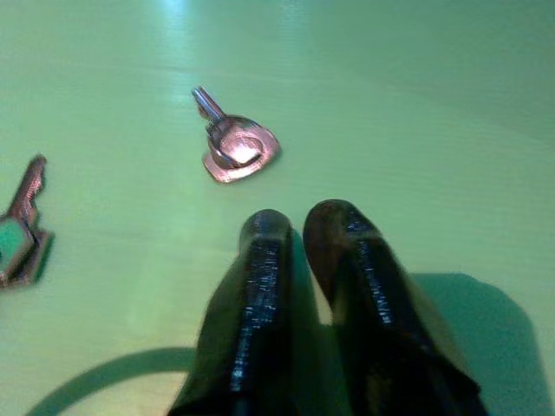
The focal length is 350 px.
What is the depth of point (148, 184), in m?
0.125
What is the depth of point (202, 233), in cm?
11.3
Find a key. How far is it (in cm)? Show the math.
Pixel: (244, 146)
Edges: (206, 167), (239, 116)
Size in the image = √((239 − 206)² + (167 − 116)²) = 61 px
Physical size ≈ 2.3 cm
Distance from the camera = focal length × physical size ÷ size in the image = 350 × 2.3 ÷ 61 = 13.2 cm
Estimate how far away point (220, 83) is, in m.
0.152
